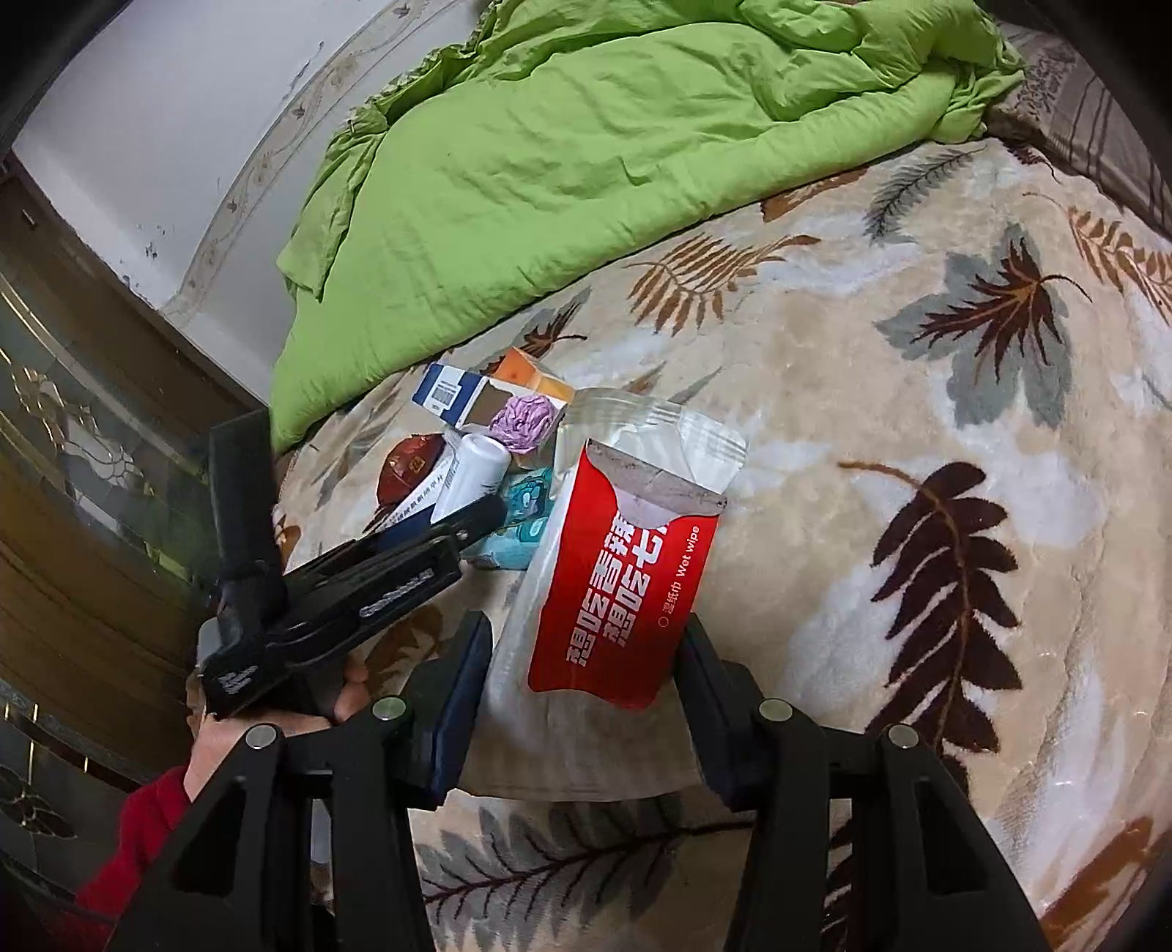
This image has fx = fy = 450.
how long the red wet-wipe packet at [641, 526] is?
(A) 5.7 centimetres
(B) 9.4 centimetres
A
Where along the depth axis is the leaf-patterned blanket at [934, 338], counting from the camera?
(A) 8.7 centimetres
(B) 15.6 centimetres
B
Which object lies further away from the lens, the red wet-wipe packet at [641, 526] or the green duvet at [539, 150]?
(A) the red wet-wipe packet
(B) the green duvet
B
